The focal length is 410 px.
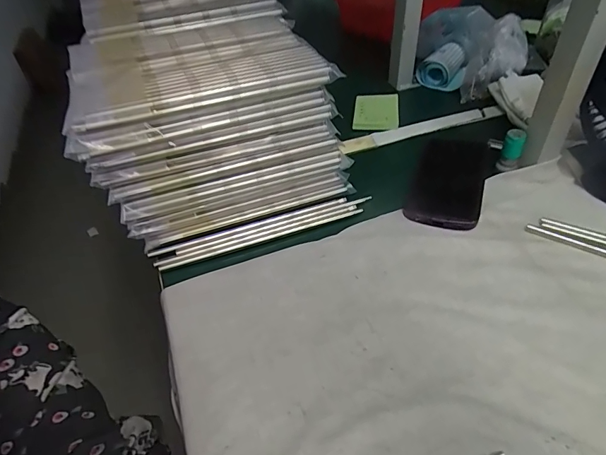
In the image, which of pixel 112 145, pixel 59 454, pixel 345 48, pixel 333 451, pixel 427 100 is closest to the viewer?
pixel 59 454

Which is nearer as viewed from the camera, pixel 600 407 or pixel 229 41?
pixel 600 407

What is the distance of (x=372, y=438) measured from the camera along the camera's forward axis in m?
0.29

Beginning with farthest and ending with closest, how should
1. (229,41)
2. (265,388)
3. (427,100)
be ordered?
(427,100) > (229,41) > (265,388)

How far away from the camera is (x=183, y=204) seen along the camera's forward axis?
41.6 centimetres

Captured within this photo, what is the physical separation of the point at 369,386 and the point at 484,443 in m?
0.09

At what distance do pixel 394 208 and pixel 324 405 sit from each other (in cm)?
24.0

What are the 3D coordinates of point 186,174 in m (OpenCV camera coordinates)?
(-0.115, -0.052, 0.401)

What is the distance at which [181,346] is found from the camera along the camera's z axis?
34.8 centimetres

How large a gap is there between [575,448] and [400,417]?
0.12m

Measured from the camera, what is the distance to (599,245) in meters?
0.41

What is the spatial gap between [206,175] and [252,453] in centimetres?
25.3

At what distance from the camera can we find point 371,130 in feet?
1.97

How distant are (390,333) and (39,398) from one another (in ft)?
0.85

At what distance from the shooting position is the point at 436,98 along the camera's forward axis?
0.67 metres

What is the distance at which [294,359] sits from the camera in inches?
13.21

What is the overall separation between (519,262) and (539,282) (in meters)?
0.03

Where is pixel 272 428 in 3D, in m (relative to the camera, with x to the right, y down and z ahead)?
(-0.022, 0.147, 0.297)

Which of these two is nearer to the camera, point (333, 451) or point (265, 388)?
point (333, 451)

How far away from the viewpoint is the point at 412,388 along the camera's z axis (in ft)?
1.02

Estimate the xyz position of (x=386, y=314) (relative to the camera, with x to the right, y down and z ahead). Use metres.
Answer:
(0.075, 0.078, 0.363)

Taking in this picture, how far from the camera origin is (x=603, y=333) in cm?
33.7
